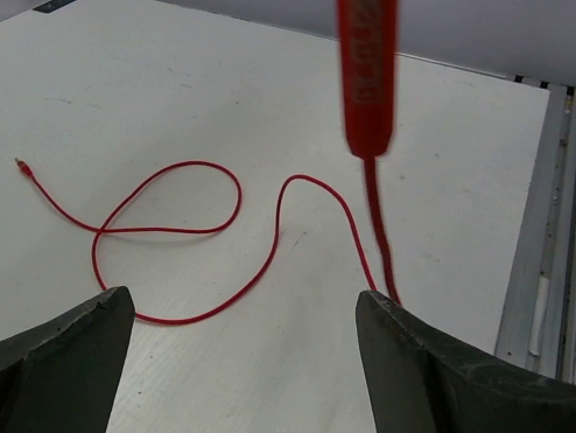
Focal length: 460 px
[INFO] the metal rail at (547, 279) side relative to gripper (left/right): right
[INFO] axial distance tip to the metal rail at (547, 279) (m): 0.12
